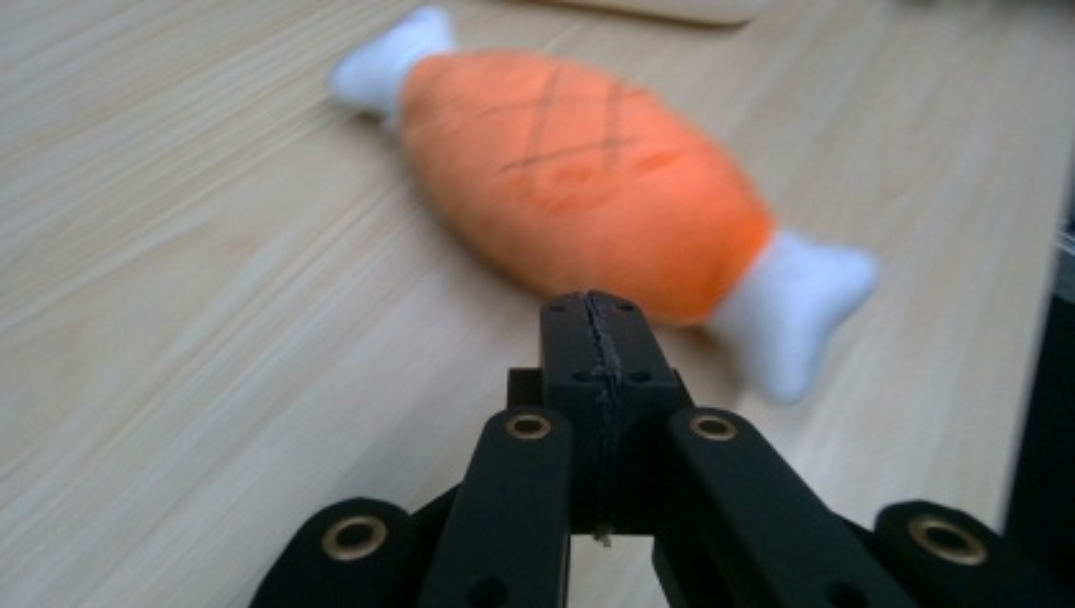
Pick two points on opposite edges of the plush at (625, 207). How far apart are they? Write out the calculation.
Actual size ≈ 18.3 cm
Opposite edges: (338, 64), (846, 318)
Size in pixels = √((846 − 338)² + (318 − 64)²) = 568 px
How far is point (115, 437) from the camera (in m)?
0.15
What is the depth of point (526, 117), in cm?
15.5
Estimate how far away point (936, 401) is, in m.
0.18
